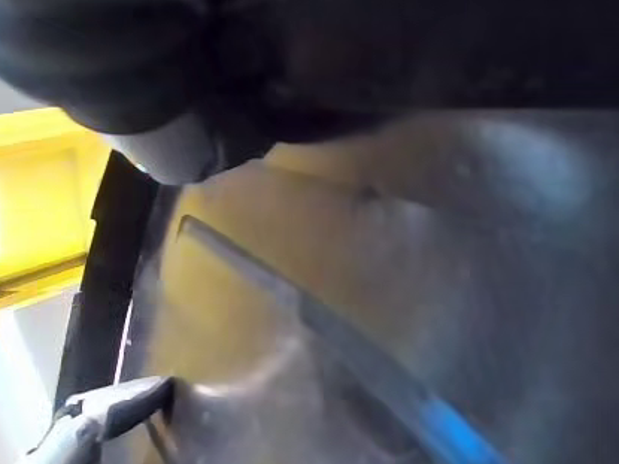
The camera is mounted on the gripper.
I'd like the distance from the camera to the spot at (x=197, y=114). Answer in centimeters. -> 8.5 centimeters
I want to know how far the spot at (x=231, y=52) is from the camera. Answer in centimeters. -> 8.2 centimeters
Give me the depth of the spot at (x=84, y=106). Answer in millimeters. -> 73 millimeters
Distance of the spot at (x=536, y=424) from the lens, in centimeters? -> 6.8 centimeters
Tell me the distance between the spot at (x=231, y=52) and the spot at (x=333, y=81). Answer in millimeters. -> 18 millimeters
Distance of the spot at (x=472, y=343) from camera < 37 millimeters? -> no
